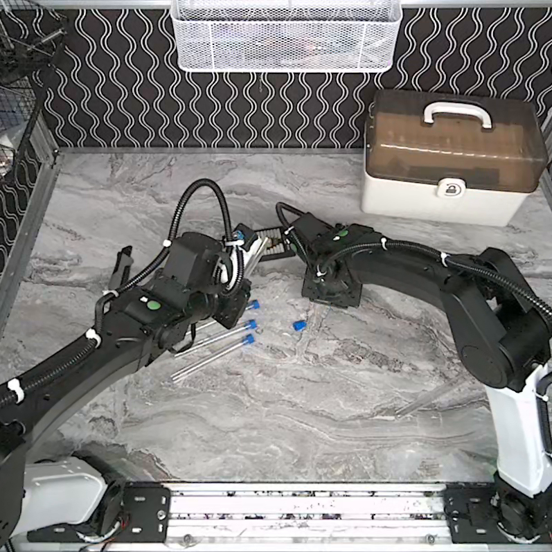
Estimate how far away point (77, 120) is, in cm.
120.4
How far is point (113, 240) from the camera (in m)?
1.07
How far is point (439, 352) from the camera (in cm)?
92.5
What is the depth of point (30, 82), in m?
1.11
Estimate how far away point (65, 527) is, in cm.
74.3
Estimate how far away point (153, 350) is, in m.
0.60
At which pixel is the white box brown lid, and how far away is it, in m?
(429, 156), 0.938 m
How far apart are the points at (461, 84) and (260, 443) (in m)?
0.84
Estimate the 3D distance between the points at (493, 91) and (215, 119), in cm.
63.1
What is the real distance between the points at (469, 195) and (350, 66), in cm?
33.7
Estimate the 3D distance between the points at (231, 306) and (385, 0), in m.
0.62
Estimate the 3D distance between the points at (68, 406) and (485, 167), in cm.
88.2
